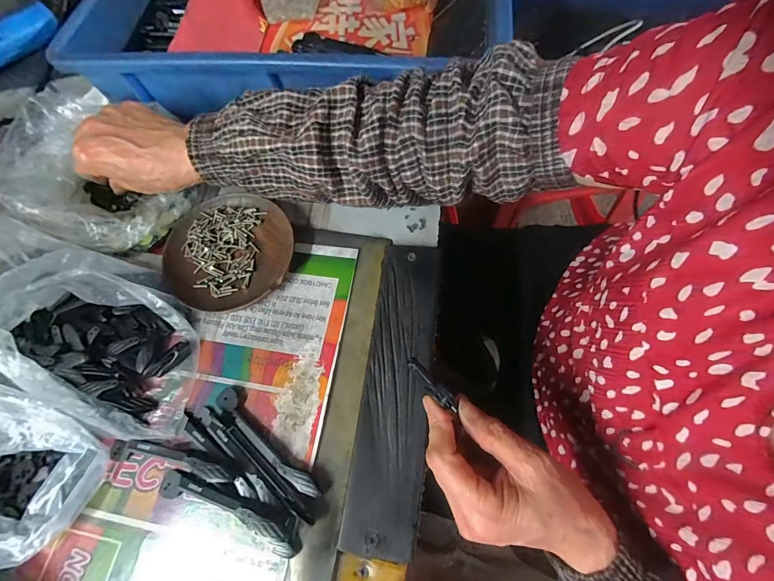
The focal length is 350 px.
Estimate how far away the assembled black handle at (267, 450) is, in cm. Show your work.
Opposite edges: (219, 393), (312, 498)
True span ≈ 10.2 cm
Apparent span = sqrt((312 - 219)^2 + (498 - 393)^2) = 140 px
Distance = focal length * true span / apparent span = 350 * 10.2 / 140 = 25.5 cm
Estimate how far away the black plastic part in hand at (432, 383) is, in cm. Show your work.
Opposite edges: (407, 361), (458, 411)
True span ≈ 4.8 cm
Apparent span = sqrt((458 - 407)^2 + (411 - 361)^2) = 71 px
Distance = focal length * true span / apparent span = 350 * 4.8 / 71 = 23.7 cm
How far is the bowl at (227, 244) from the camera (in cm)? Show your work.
Opposite edges: (163, 250), (294, 250)
True span ≈ 11.8 cm
Apparent span = 294 - 163 = 131 px
Distance = focal length * true span / apparent span = 350 * 11.8 / 131 = 31.5 cm
